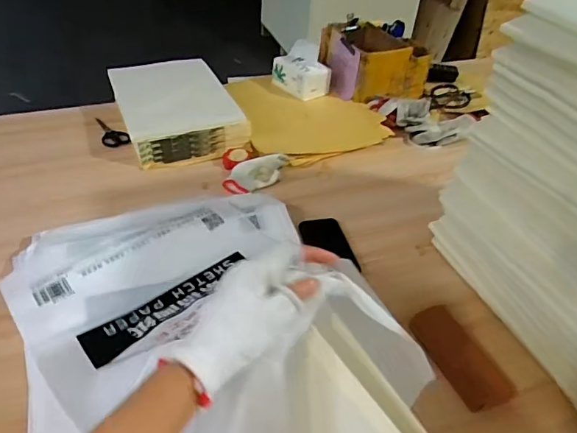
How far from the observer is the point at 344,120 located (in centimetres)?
117.4

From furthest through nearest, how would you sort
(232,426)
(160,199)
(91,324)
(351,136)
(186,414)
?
(351,136) > (160,199) > (91,324) > (232,426) > (186,414)

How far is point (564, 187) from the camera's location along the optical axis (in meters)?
0.58

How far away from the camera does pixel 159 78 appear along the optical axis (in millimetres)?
1172

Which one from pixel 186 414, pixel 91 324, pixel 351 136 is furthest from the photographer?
pixel 351 136

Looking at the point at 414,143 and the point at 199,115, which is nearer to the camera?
the point at 199,115

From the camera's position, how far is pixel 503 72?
0.63m

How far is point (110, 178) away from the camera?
101.8 cm

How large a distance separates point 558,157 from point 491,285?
0.27 m

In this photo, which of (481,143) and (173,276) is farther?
(173,276)

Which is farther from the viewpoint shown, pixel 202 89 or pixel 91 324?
pixel 202 89

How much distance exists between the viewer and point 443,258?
2.907ft

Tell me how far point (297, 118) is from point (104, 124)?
474 millimetres

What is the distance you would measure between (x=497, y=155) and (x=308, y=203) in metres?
0.41

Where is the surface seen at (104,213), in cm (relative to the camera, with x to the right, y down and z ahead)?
(-39.4, -0.6, 100.1)

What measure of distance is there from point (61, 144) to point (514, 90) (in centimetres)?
92.5

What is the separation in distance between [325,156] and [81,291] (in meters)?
0.61

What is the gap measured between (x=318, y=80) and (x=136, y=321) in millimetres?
826

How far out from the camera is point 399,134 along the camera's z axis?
119.6 centimetres

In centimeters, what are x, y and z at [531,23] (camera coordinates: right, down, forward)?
(27.8, -22.1, 57.5)

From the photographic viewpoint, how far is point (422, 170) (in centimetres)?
107.3

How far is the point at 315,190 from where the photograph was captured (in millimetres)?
1041

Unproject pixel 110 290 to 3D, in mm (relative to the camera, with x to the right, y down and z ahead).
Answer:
(-277, 115, 728)
